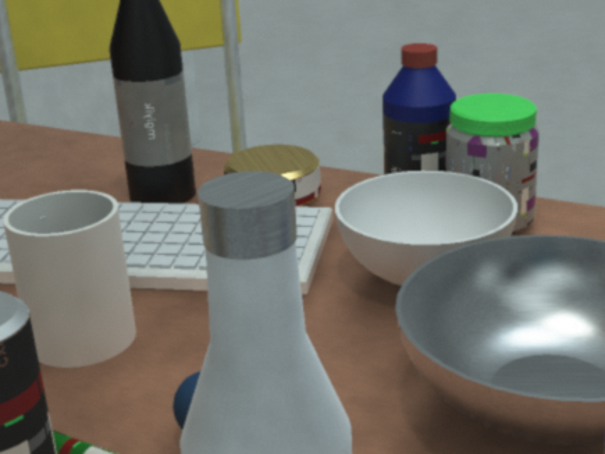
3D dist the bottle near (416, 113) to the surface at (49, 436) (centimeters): 44
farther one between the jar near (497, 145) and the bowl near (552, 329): jar
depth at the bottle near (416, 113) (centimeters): 81
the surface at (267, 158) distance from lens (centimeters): 89
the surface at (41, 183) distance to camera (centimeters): 95
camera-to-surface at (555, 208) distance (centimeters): 84
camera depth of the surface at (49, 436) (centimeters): 48
